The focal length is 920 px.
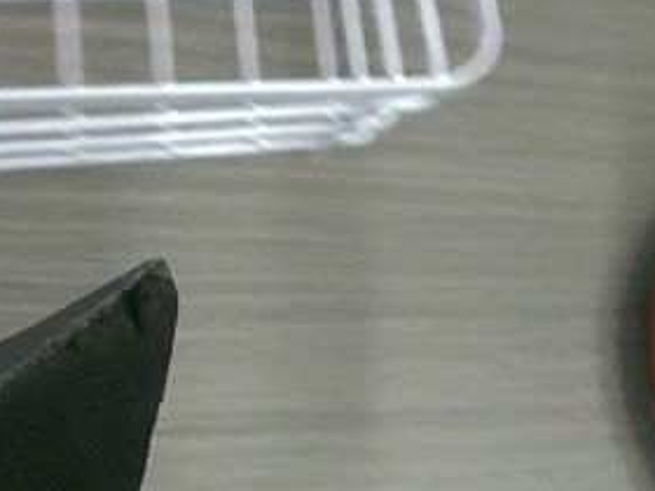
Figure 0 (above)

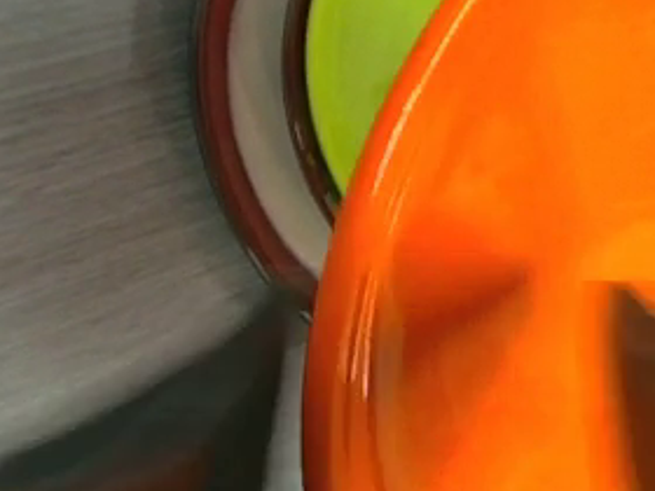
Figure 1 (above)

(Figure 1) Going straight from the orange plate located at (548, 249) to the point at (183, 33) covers 7in.
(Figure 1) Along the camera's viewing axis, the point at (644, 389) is 5in out.
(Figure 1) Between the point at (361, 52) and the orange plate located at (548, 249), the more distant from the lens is the point at (361, 52).
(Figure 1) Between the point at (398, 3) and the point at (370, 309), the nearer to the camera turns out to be the point at (370, 309).
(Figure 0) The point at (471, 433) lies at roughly 14in from the camera.
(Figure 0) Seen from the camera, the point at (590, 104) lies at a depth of 15in.
